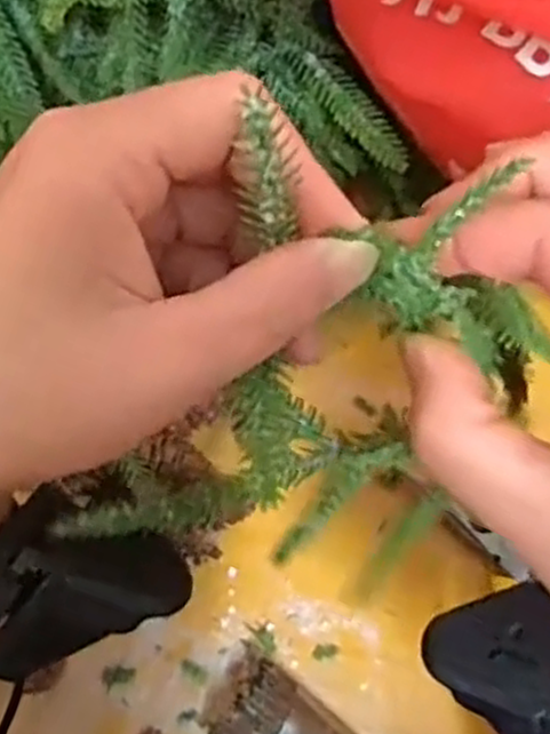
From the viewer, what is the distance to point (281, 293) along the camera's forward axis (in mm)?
179

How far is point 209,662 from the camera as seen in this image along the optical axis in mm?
358

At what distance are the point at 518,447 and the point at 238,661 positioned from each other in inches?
8.62

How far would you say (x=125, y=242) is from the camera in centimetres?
17.5

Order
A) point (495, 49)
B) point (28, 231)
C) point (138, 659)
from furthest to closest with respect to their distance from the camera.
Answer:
point (138, 659) > point (495, 49) > point (28, 231)

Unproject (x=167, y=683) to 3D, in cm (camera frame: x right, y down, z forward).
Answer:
(-4.5, 13.2, 35.4)

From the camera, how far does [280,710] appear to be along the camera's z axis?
0.333 meters

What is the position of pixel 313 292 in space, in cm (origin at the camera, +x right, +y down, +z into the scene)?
(0.8, -1.5, 18.4)

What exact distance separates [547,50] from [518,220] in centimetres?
9.7

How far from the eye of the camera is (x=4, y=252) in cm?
17.2

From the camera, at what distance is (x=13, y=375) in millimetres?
174

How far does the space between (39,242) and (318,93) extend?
0.188m

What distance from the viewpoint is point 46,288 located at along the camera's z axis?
0.172 meters

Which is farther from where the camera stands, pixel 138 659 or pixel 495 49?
pixel 138 659

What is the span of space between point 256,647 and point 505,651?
0.507ft

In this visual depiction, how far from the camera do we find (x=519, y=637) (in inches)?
9.06

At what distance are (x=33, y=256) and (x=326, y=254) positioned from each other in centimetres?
6.0

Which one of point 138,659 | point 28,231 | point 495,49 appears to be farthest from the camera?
point 138,659

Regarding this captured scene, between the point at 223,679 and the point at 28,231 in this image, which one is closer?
the point at 28,231

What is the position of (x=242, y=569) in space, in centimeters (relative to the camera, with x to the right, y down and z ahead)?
(-1.4, 8.6, 36.7)

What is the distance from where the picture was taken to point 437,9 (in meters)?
0.253
